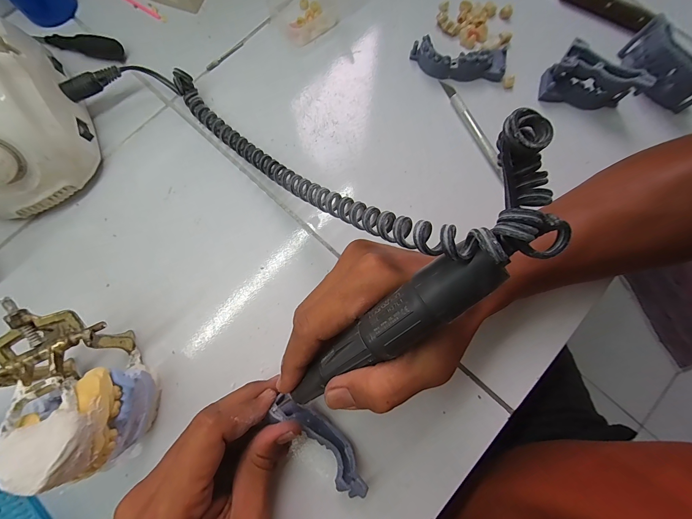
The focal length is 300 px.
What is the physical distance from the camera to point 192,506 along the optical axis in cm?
15.6

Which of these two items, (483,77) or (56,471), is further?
(483,77)

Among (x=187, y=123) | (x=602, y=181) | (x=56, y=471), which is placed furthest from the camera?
(x=187, y=123)

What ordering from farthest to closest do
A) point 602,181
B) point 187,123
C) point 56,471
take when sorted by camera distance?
point 187,123 > point 602,181 > point 56,471

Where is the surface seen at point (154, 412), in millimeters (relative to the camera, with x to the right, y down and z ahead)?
(-147, 117, 231)

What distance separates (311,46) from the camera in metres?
0.30

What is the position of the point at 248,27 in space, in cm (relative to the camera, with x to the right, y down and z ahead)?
(-9.6, -22.9, 29.9)

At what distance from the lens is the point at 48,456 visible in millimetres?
159

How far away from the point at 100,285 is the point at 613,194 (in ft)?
1.30

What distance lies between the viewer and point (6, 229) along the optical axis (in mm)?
261

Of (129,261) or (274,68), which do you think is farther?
(274,68)

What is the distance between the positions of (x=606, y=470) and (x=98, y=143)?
0.51 m

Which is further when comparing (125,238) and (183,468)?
(125,238)

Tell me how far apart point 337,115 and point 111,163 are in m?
0.21

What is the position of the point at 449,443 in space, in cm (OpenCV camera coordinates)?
(7.9, 14.2, 23.3)

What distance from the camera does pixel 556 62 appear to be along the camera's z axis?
26.4 centimetres

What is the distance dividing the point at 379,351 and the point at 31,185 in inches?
11.47

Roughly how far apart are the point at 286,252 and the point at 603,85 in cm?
30.2

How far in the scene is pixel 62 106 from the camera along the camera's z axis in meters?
0.24

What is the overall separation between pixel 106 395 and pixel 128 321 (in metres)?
0.07

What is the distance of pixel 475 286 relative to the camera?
0.13 metres

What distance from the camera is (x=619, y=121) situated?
0.913 feet

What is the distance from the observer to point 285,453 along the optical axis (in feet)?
0.74
